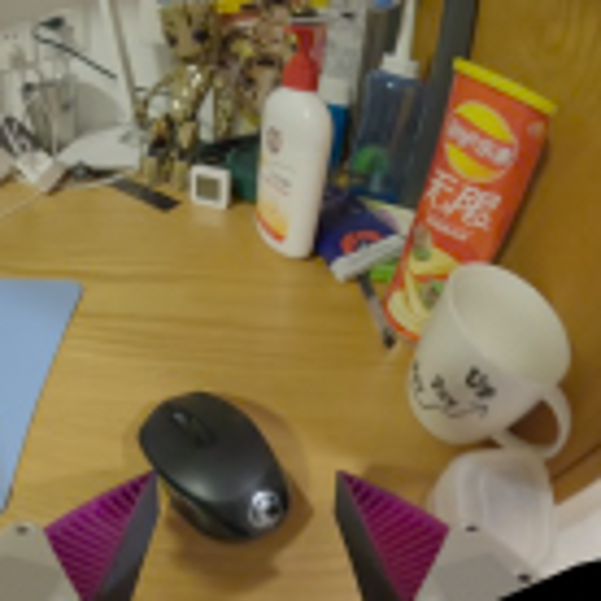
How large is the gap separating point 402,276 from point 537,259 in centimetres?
11.0

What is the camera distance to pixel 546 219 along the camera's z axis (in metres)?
0.229

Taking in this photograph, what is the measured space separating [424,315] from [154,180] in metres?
0.336

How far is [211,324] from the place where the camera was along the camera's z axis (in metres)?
0.281

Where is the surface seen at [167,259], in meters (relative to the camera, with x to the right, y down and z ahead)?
(-0.118, -0.039, 0.328)

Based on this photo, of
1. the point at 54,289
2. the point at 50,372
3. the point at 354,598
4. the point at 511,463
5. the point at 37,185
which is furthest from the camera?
the point at 37,185

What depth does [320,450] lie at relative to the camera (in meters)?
0.222

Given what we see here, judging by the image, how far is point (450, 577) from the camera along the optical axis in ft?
0.243

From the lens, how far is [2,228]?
1.108 feet

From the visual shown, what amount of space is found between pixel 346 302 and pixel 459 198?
0.452ft

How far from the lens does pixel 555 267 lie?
0.222 meters

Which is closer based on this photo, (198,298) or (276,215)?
(198,298)

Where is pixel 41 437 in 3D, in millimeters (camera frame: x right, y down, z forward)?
(-163, 87, 190)

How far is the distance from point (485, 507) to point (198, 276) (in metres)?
0.277

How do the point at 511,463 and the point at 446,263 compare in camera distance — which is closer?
the point at 511,463

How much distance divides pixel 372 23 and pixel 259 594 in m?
0.576

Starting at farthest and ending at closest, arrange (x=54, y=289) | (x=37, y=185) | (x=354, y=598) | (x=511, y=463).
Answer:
1. (x=37, y=185)
2. (x=54, y=289)
3. (x=511, y=463)
4. (x=354, y=598)

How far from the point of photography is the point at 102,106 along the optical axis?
48.8 centimetres

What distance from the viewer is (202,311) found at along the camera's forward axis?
0.950 feet

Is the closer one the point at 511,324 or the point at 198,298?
the point at 511,324

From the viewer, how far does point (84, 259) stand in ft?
1.033

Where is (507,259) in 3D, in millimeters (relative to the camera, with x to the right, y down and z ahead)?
(172, -36, 279)

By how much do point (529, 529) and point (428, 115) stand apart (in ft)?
1.223
